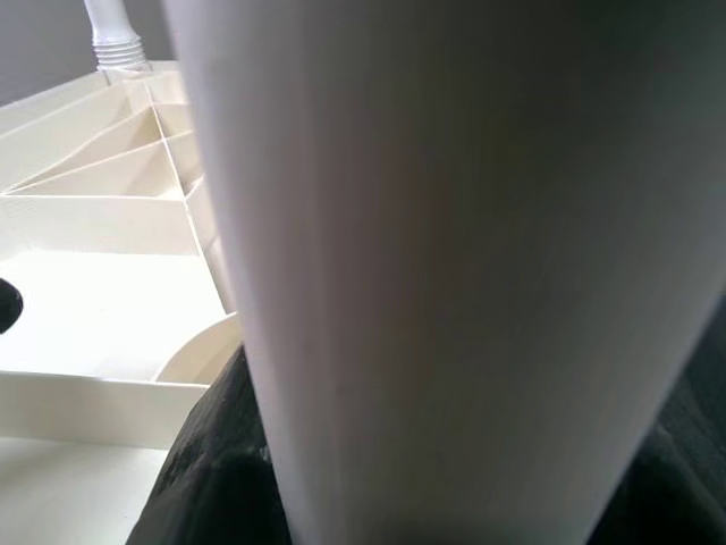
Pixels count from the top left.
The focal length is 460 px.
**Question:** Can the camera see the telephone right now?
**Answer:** No.

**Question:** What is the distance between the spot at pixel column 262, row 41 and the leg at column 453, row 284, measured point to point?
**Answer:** 31 mm.

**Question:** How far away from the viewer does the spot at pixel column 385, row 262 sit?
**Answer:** 50 mm.

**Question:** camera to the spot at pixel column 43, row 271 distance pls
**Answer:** 242 mm.

